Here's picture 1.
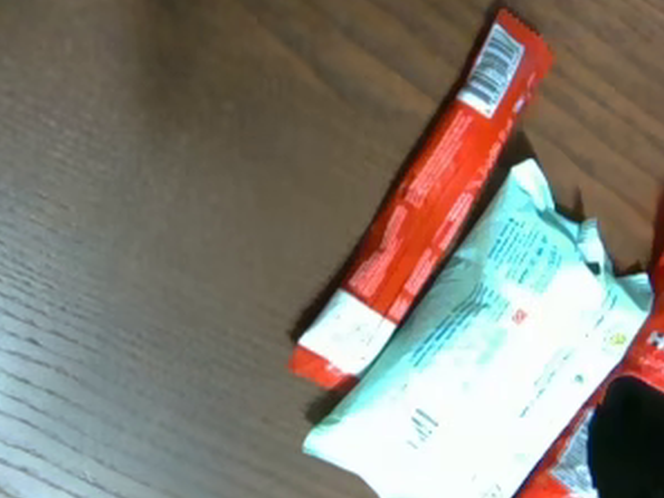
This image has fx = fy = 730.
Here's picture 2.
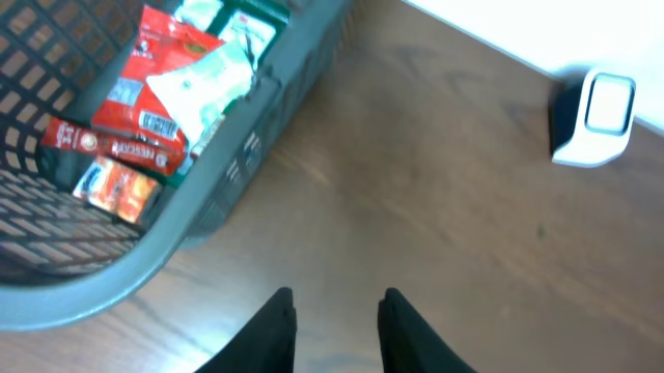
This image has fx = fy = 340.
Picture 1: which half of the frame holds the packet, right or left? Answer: right
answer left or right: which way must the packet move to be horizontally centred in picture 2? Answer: right
